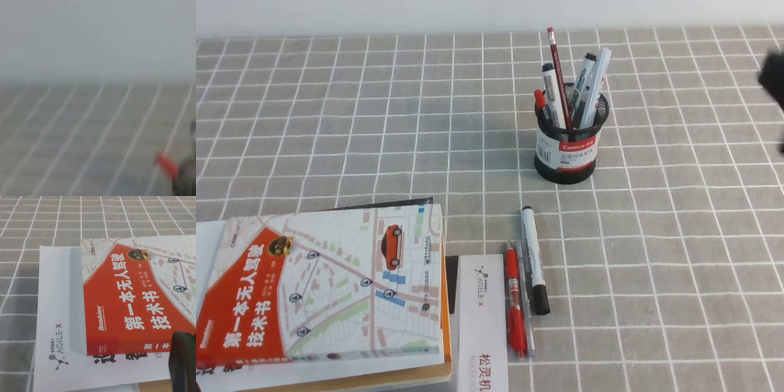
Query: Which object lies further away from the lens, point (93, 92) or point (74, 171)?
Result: point (93, 92)
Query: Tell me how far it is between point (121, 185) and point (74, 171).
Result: about 7.8 cm
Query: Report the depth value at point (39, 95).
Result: about 88.5 cm
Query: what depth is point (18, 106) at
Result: about 87.2 cm
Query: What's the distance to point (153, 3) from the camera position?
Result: about 74.0 cm
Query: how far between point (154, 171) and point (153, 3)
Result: about 24.7 cm
